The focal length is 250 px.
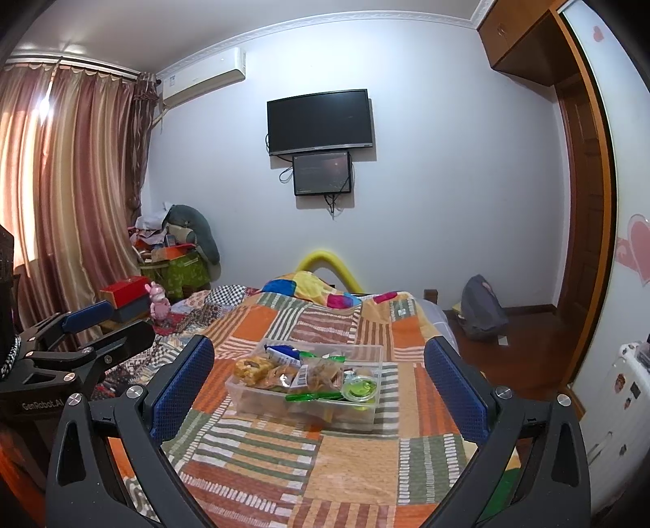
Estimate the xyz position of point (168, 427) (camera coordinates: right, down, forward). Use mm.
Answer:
(-55, 58, 67)

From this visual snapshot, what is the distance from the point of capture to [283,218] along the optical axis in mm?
1805

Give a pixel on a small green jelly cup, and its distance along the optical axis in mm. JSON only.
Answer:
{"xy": [360, 388], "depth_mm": 346}

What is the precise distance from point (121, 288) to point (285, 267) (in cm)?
119.0

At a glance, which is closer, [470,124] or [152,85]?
[470,124]

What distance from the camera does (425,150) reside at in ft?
4.795

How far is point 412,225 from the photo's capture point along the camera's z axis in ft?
5.354

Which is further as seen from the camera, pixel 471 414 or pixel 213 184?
pixel 213 184

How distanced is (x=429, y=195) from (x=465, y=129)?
596 mm

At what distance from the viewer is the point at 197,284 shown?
1.827 meters

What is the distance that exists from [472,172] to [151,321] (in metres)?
2.198

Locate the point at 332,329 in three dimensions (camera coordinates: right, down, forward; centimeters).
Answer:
(4.9, 19.2, 79.1)

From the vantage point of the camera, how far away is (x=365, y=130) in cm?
145.1

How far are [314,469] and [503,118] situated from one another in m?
2.204

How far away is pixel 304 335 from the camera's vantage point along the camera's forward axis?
0.762m

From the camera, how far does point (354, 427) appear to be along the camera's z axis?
34.4 cm

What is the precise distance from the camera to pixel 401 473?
23.9 cm

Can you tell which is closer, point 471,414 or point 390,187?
point 471,414

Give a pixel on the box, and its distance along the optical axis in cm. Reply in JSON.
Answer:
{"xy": [309, 390], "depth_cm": 33.6}
